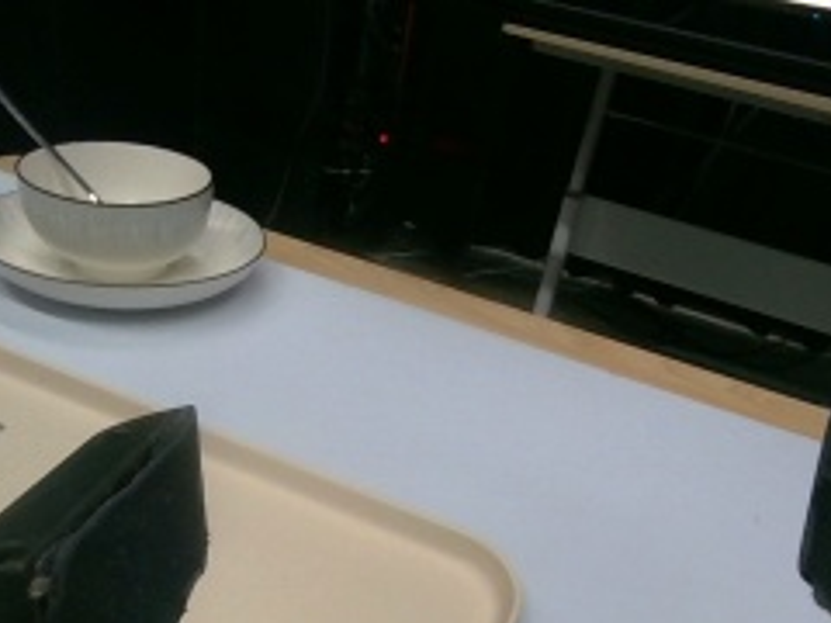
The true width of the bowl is 102 mm.
